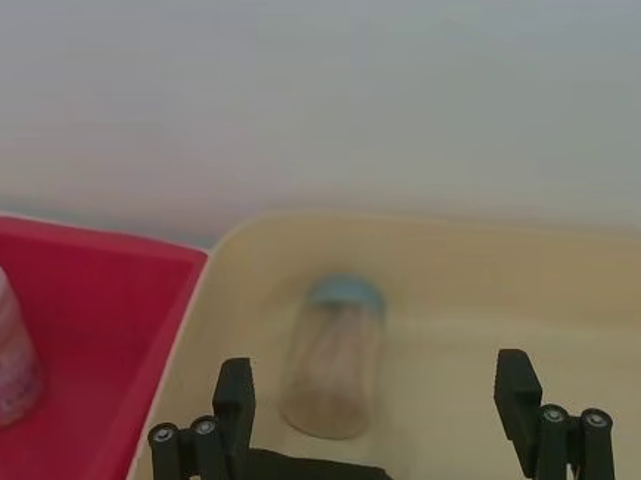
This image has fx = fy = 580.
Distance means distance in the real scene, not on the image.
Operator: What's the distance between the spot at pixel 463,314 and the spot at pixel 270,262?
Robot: Best guess: 13.1 cm.
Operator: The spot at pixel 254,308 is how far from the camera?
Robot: The spot at pixel 254,308 sits about 36.5 cm away.
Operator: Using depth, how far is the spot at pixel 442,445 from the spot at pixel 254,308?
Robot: Estimated: 13.9 cm.
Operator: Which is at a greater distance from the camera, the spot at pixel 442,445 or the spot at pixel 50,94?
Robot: The spot at pixel 50,94 lies farther out.
